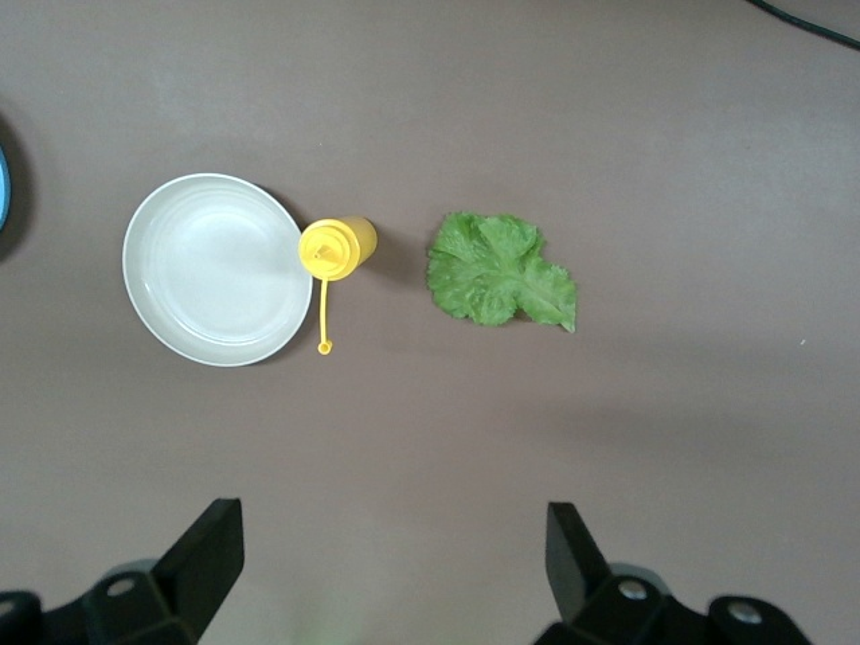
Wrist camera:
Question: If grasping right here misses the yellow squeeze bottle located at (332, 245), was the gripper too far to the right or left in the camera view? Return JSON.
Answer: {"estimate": "right"}

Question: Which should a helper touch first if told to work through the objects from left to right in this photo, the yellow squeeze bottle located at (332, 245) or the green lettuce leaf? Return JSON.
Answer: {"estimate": "the yellow squeeze bottle"}

